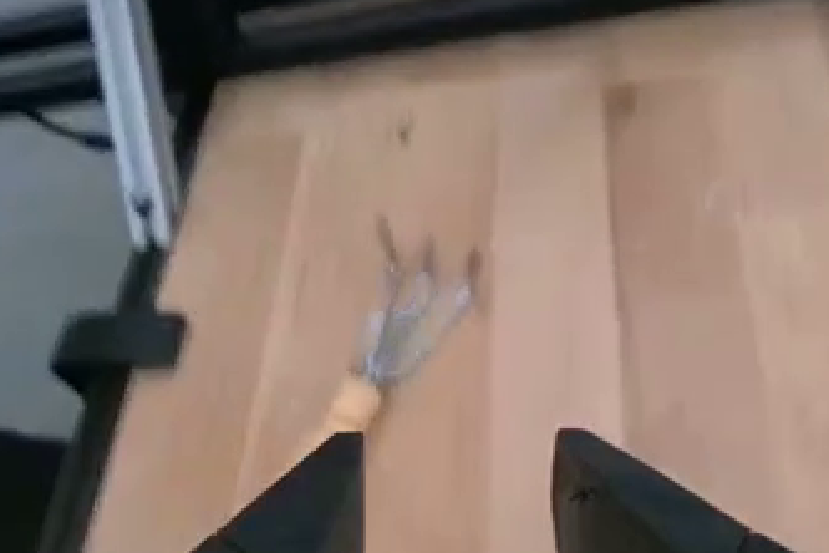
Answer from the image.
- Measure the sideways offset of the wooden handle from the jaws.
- 2.2 cm to the left
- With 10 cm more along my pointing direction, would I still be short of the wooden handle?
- yep
